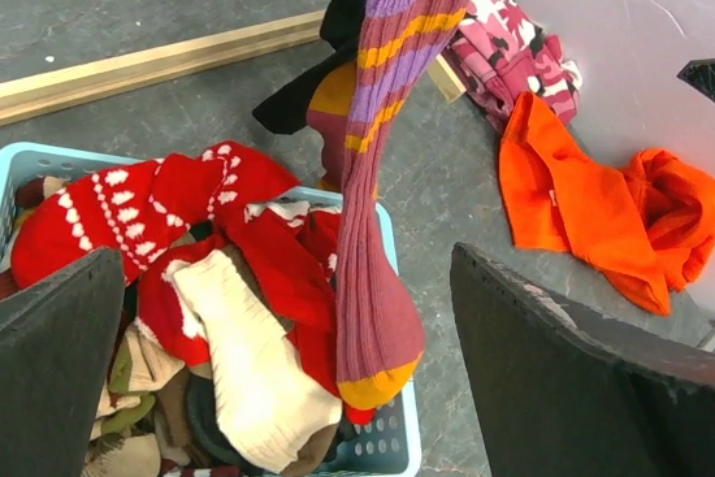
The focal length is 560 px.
In a selfie-style mirrored version of this photo, is the sock at (128,209) on the left side?
No.

Annotating this image, I draw a line starting at the sock at (128,209) and ending at the gripper. Does it head left or right?
Right.

